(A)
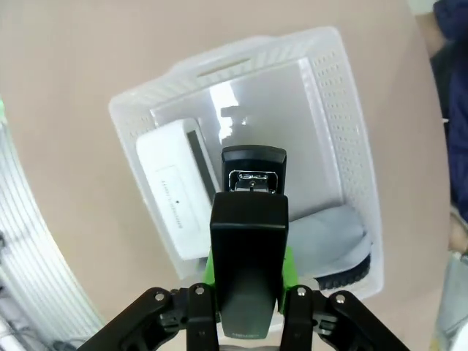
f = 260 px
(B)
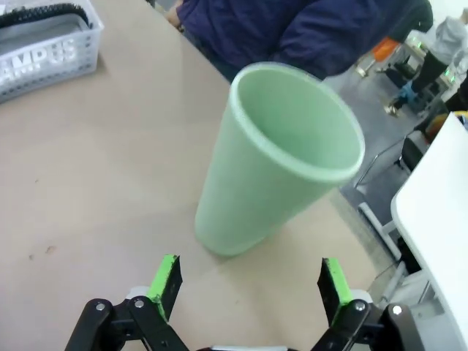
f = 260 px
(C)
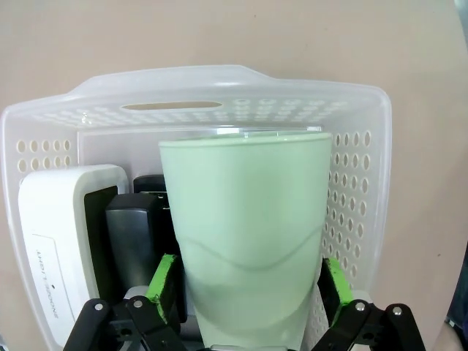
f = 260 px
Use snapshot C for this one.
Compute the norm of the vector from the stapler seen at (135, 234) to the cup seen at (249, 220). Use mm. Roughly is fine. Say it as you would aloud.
seventy-six millimetres

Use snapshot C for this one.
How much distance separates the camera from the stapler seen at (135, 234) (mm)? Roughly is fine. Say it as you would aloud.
one hundred thirty-six millimetres

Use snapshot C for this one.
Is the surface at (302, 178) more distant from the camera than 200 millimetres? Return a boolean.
false

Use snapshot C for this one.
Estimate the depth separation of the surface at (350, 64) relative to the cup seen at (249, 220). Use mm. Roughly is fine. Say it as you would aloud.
eighty-five millimetres

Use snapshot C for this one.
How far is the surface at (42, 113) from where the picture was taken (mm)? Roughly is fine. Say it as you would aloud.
one hundred eighteen millimetres

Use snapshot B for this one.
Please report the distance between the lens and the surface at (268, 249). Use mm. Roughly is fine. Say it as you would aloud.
two hundred sixty-nine millimetres

